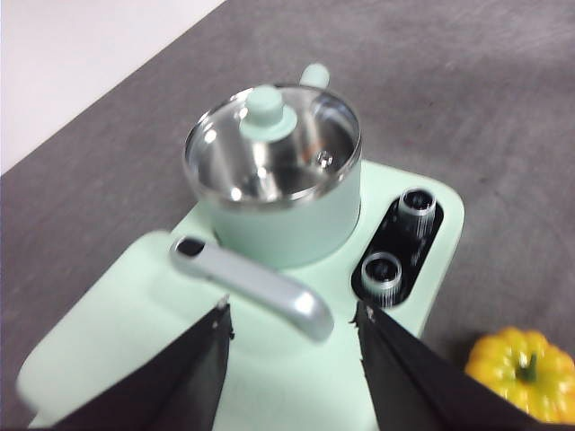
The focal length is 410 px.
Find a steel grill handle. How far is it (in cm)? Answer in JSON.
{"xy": [256, 287], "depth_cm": 28.8}
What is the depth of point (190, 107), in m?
0.67
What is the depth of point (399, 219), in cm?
38.7
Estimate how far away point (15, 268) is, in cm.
50.0
